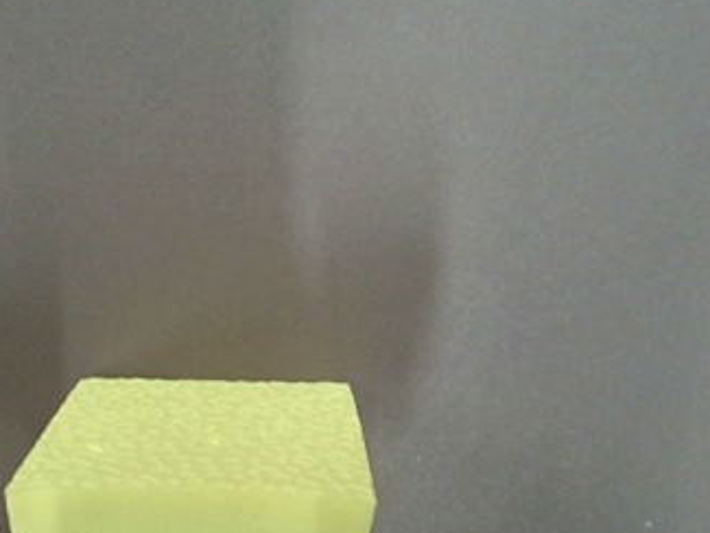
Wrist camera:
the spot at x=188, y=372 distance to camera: 7.4 inches
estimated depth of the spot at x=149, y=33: 6.9 inches
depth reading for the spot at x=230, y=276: 7.3 inches
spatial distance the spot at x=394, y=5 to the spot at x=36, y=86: 3.0 inches
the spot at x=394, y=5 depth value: 7.0 inches
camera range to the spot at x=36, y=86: 6.9 inches
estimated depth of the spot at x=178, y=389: 6.8 inches
